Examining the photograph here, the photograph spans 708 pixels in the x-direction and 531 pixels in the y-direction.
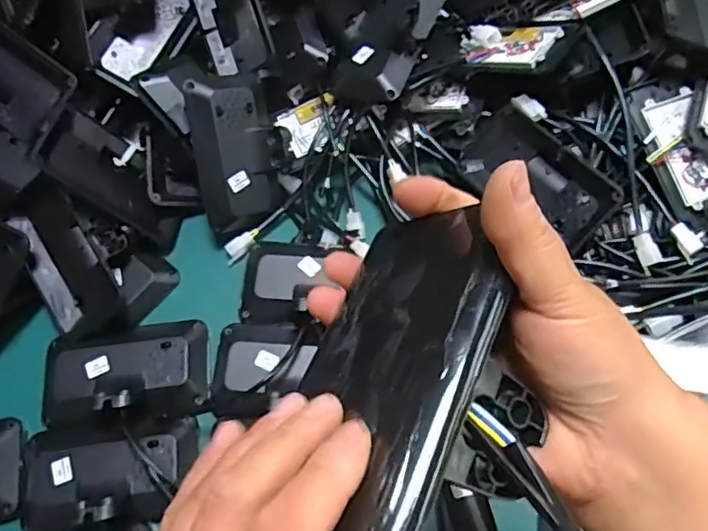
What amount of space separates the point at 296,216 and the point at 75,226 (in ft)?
0.74

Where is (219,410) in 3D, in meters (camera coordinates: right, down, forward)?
(-0.132, 0.143, 0.594)

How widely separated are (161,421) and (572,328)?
0.45 m

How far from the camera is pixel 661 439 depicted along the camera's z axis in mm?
214

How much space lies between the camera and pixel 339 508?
187 mm

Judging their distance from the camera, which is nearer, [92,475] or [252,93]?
[92,475]

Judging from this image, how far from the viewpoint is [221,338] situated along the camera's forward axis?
614 mm

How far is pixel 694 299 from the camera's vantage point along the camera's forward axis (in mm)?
555

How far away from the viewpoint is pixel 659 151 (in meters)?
0.61

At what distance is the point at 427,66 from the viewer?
26.15 inches

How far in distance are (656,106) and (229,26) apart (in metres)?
0.48

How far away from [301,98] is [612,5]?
35.4cm

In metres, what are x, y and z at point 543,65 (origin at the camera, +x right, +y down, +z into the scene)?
(0.187, -0.197, 0.594)

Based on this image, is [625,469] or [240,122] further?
[240,122]

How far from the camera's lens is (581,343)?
0.700ft

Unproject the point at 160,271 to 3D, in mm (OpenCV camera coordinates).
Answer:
(-210, 6, 654)

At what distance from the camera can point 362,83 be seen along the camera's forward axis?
2.174 ft

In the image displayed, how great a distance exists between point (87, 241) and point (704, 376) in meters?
0.56

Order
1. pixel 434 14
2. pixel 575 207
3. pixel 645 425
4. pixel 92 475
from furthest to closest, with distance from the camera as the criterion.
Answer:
pixel 434 14 → pixel 575 207 → pixel 92 475 → pixel 645 425

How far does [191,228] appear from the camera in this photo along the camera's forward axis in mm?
677

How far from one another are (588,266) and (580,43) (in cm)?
23.6

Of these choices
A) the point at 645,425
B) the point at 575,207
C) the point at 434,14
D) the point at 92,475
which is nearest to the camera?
the point at 645,425

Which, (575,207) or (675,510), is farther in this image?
(575,207)
